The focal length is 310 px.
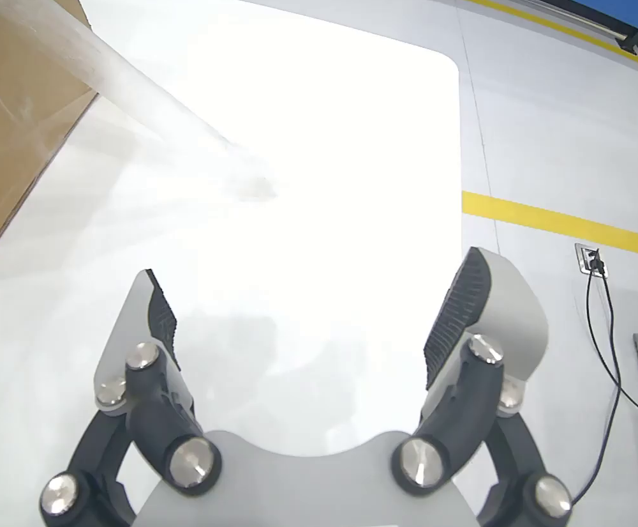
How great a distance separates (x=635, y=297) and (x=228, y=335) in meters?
1.384

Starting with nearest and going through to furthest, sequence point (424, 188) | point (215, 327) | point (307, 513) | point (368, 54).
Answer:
1. point (307, 513)
2. point (215, 327)
3. point (424, 188)
4. point (368, 54)

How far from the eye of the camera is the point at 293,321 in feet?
0.767

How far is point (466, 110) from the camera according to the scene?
4.116ft

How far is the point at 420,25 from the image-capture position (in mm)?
1474

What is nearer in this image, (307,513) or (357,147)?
(307,513)

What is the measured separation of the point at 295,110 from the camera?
310mm

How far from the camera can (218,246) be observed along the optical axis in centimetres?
24.7

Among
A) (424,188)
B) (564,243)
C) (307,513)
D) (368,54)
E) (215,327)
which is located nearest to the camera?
(307,513)

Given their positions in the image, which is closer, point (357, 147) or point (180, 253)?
point (180, 253)

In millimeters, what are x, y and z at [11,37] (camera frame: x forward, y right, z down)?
(202, -233, -169)

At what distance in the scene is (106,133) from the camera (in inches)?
10.67

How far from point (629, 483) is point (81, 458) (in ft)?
4.036

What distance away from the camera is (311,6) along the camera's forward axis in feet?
4.605

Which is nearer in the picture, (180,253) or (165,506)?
(165,506)

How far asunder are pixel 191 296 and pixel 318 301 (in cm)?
9.3

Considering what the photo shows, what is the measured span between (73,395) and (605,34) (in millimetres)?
3114

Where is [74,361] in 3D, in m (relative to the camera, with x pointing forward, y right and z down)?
(0.206, -0.162, 0.065)

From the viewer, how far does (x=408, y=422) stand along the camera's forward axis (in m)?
0.219

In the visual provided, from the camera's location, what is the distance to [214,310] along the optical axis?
229mm

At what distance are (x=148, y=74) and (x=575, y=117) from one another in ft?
6.063

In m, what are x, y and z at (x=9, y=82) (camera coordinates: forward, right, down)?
(0.213, -0.240, -0.138)

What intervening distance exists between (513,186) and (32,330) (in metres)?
1.334
